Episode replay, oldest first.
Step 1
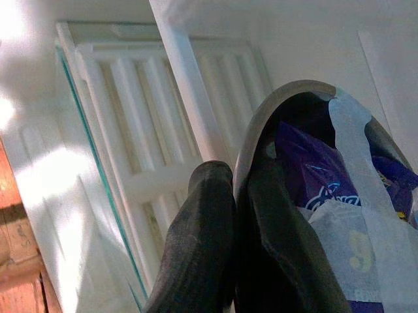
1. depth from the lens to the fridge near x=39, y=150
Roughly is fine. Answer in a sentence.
The depth of the fridge near x=39, y=150 is 17 inches.
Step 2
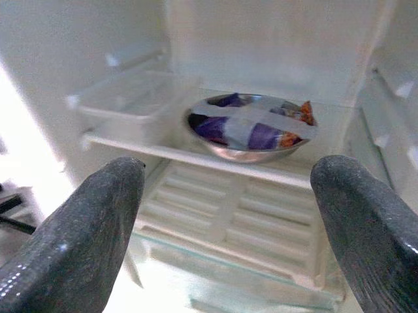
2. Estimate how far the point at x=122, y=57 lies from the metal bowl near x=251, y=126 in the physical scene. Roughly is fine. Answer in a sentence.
distance from the metal bowl near x=251, y=126 to the point at x=122, y=57 is roughly 9 inches
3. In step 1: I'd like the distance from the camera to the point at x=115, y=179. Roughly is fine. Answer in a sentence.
Measured from the camera, the point at x=115, y=179 is 9 inches away.
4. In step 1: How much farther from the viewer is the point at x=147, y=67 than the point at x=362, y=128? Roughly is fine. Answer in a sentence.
The point at x=147, y=67 sits deeper in the scene than the point at x=362, y=128, by 6 inches.
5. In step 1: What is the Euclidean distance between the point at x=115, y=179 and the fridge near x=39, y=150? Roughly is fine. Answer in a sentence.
In the real scene, the point at x=115, y=179 and the fridge near x=39, y=150 are separated by 11 inches, point to point.
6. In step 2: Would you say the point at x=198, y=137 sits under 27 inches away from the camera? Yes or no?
yes
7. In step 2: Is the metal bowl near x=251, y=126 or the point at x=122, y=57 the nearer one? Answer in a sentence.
Of the metal bowl near x=251, y=126 and the point at x=122, y=57, the lower depth value goes to the metal bowl near x=251, y=126.
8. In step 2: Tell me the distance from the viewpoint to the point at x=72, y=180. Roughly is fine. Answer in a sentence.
The camera is separated from the point at x=72, y=180 by 14 inches.
